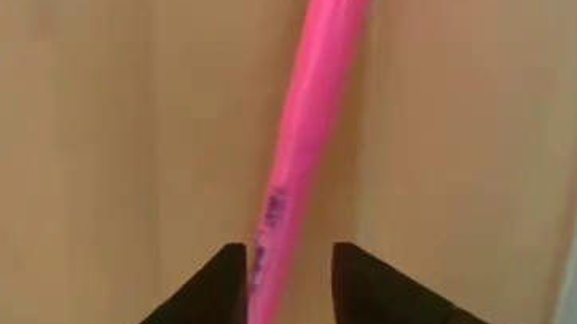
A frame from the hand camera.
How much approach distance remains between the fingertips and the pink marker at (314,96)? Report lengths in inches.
0.3

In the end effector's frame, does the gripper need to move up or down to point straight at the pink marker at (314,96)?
up

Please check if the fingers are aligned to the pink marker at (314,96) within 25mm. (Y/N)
N.

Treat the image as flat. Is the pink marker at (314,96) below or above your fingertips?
Above.

